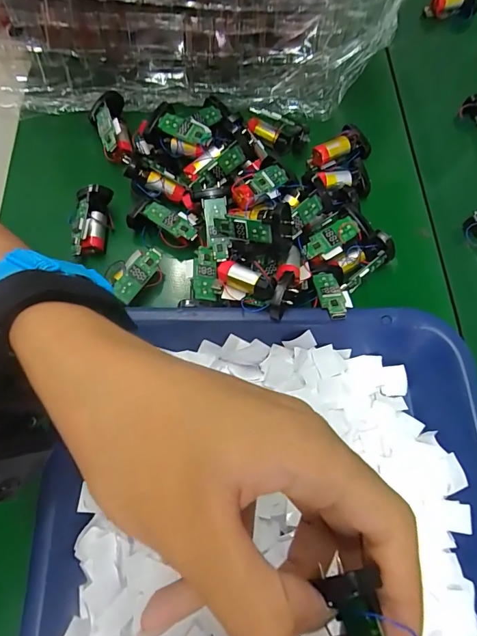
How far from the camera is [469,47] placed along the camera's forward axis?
1.425ft

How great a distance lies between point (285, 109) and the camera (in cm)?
34.8

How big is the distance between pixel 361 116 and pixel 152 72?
27.1 cm

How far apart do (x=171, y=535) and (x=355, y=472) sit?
0.188 feet

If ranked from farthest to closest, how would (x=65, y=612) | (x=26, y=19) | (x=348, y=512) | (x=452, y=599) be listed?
(x=26, y=19) → (x=452, y=599) → (x=65, y=612) → (x=348, y=512)

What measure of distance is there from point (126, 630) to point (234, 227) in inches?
9.08

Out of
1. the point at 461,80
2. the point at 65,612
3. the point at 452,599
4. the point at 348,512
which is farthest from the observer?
the point at 461,80

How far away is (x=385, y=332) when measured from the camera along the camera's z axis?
0.260 meters

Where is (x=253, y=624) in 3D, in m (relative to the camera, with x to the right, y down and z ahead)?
(0.004, 0.083, 0.111)

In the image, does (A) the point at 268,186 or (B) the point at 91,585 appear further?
(A) the point at 268,186

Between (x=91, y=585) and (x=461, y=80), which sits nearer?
(x=91, y=585)

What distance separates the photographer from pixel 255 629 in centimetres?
11.1

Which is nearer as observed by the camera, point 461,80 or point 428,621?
point 428,621

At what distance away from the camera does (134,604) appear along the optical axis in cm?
21.1

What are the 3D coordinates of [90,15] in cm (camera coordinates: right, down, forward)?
(-10.3, -21.1, 27.4)

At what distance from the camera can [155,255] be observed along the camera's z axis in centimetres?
27.9

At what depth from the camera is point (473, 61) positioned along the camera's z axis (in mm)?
440

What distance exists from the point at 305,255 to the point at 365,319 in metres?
0.059

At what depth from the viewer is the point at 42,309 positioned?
0.155 m

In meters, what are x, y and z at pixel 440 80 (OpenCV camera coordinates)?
(0.236, -0.279, 0.462)

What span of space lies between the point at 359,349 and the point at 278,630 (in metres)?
0.185

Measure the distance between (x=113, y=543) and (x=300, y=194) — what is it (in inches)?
9.33

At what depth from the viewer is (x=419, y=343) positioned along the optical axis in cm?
25.8
